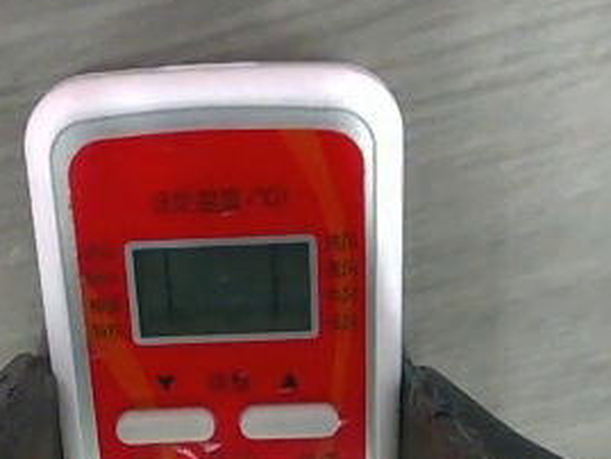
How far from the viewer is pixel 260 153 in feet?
0.413

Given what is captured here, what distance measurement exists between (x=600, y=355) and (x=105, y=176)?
89mm

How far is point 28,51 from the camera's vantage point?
0.448 feet

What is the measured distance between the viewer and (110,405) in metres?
0.134

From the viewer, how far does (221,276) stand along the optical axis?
0.423ft

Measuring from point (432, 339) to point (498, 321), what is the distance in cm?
1.1

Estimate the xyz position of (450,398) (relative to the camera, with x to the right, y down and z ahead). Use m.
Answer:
(0.021, 0.024, 0.128)

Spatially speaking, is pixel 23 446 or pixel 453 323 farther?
pixel 453 323

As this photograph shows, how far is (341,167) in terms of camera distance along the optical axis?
0.127 metres

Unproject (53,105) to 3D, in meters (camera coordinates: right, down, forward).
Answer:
(-0.036, -0.017, 0.125)

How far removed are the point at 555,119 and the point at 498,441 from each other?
57 millimetres

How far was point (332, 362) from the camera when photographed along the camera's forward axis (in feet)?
0.439

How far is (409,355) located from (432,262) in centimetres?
1.7

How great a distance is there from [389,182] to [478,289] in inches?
1.25

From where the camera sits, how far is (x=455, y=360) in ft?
0.502

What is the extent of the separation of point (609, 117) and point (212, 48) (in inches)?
2.50

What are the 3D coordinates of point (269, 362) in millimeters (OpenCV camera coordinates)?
(-6, 20, 133)

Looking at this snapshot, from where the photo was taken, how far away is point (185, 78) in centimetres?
12.5

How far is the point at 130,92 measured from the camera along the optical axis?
12.5 centimetres

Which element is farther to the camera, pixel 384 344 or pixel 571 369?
pixel 571 369

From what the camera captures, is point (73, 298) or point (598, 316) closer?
point (73, 298)
